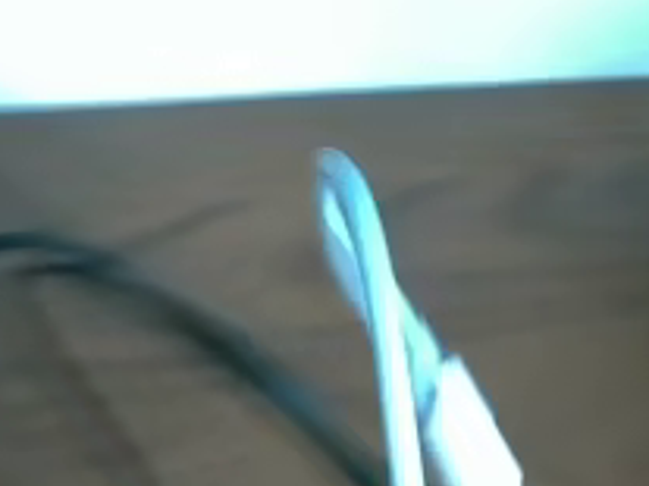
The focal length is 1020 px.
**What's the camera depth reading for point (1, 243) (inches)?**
18.3

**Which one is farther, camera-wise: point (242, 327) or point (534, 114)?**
point (534, 114)

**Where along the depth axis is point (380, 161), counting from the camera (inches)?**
22.1

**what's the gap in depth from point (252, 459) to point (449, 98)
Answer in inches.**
6.6

